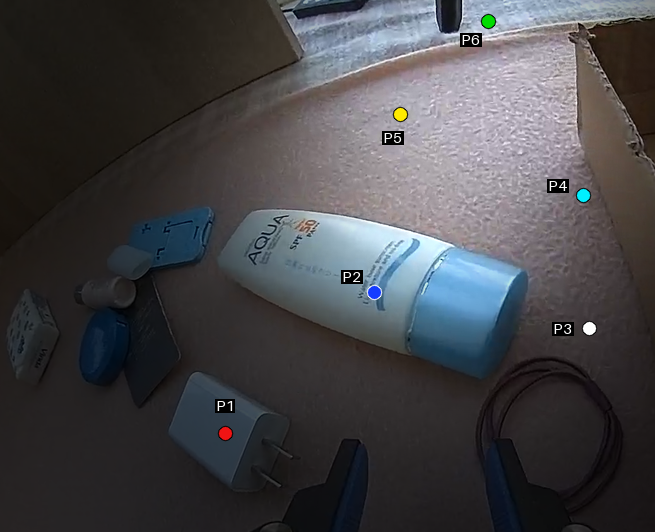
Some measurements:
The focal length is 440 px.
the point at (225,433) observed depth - 16.4 cm
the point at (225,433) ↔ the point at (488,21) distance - 28.0 cm
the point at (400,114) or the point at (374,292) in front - the point at (374,292)
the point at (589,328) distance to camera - 13.6 cm
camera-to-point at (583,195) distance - 15.9 cm
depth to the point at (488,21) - 24.2 cm
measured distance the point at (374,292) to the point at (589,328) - 8.0 cm
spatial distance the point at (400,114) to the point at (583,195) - 11.0 cm
